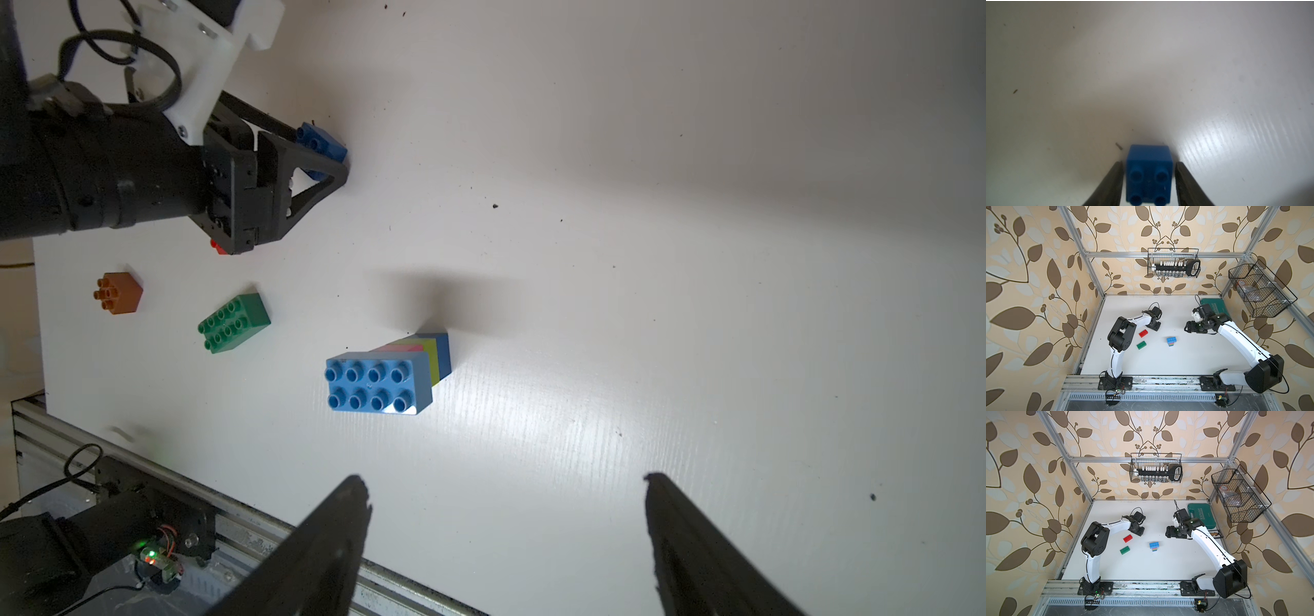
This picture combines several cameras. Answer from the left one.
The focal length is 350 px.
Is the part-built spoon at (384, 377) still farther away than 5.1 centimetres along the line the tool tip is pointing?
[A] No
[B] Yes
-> [B] Yes
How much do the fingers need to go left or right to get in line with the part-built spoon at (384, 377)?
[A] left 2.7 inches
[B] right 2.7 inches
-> [A] left 2.7 inches
